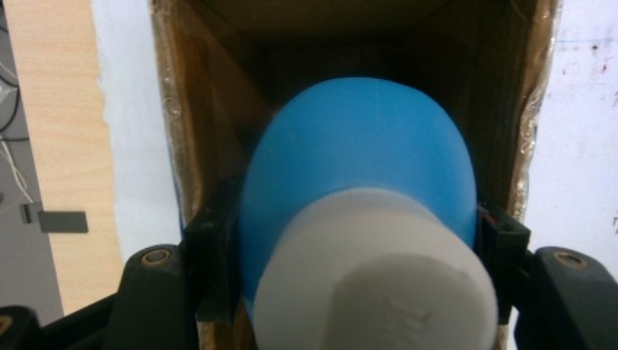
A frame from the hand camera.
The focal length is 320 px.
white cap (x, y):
(375, 282)
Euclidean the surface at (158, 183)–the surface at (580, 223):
355 millimetres.
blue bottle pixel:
(357, 155)
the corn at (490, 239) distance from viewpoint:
Not in this picture.
